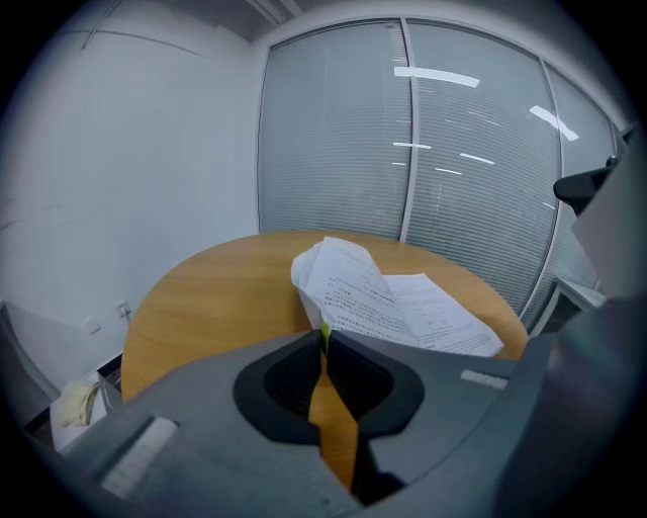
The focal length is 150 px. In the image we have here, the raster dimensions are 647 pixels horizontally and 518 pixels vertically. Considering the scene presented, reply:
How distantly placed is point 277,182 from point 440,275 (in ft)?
3.745

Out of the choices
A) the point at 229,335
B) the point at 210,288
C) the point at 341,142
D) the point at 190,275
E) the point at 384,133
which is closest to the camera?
the point at 229,335

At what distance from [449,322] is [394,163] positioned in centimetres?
84.5

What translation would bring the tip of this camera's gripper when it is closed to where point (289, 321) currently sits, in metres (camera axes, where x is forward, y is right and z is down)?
(0.123, -0.063, 0.050)

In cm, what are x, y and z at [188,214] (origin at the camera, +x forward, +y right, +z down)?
(82.6, -93.2, -29.5)

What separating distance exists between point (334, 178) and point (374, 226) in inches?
15.37

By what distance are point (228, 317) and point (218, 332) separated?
35 mm

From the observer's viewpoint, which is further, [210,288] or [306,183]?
[306,183]

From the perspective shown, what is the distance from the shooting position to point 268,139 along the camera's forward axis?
0.959 metres

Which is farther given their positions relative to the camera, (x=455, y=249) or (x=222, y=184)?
(x=222, y=184)

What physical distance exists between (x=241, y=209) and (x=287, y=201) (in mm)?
410

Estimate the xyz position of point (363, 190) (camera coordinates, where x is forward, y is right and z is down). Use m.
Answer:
(0.851, 0.235, -0.400)

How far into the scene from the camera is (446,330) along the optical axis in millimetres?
203

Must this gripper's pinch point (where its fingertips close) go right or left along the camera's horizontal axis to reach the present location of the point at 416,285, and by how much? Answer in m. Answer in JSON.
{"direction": "right", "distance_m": 0.215}

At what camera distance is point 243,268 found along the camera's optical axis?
15.32 inches

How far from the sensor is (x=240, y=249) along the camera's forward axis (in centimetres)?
52.9

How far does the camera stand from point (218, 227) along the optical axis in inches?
40.65

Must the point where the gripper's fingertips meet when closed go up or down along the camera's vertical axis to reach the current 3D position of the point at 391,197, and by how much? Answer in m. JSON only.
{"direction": "up", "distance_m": 0.398}

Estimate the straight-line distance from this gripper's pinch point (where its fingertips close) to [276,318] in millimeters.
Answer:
160

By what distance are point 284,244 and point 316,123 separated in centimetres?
85.1

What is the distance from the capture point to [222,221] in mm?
1044

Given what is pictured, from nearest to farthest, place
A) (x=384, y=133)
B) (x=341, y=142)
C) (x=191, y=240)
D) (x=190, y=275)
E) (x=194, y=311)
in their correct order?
(x=194, y=311), (x=190, y=275), (x=384, y=133), (x=341, y=142), (x=191, y=240)

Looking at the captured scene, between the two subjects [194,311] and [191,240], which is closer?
[194,311]

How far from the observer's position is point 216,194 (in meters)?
0.955

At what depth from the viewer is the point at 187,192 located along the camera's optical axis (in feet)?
2.565

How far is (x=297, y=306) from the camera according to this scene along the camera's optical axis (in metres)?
0.268

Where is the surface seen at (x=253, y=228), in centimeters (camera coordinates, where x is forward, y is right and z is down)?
(123.7, -61.1, -25.6)
